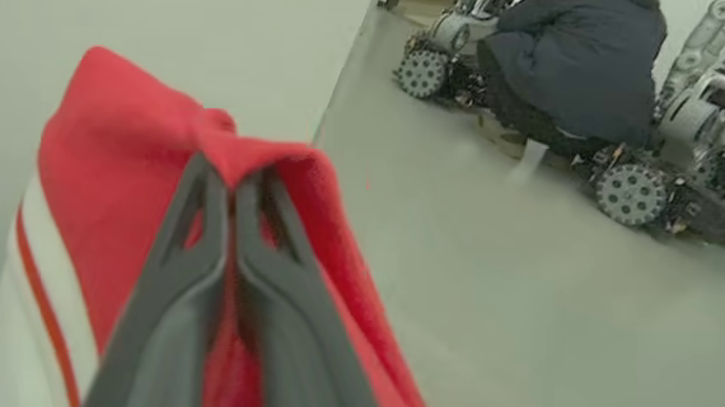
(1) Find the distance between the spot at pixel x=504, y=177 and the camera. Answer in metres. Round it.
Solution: The depth is 2.52 metres.
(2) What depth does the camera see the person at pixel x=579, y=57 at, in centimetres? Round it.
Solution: Somewhere near 248 centimetres.
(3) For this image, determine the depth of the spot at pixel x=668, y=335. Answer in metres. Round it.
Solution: Its depth is about 1.91 metres.
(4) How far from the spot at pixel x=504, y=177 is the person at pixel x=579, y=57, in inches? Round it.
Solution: Looks like 20 inches.
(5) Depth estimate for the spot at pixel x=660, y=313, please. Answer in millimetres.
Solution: 2007 millimetres from the camera.
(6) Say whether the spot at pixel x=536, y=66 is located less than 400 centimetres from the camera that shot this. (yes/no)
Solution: yes
